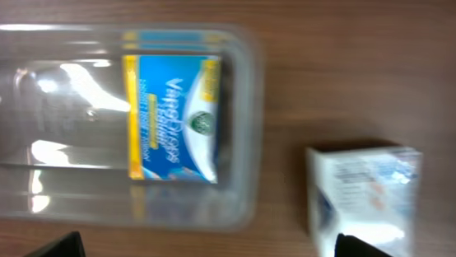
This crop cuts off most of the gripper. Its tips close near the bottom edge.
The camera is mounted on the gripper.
1. Would a move to the left bring the gripper in line with the container at (41, 143)? Return a boolean.
True
2. Compute the distance along the gripper's forward axis from the finger tips to the container at (41, 143).
0.187 meters.
